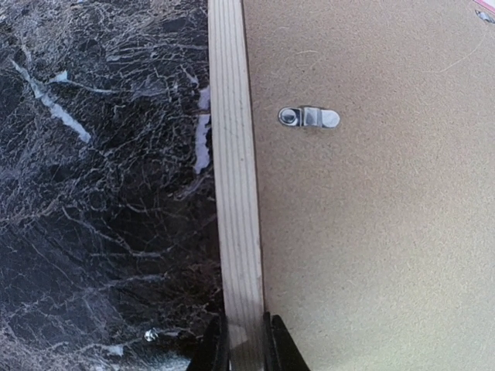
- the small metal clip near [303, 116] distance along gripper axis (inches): 2
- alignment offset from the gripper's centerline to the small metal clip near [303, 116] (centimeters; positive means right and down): [2, -7]
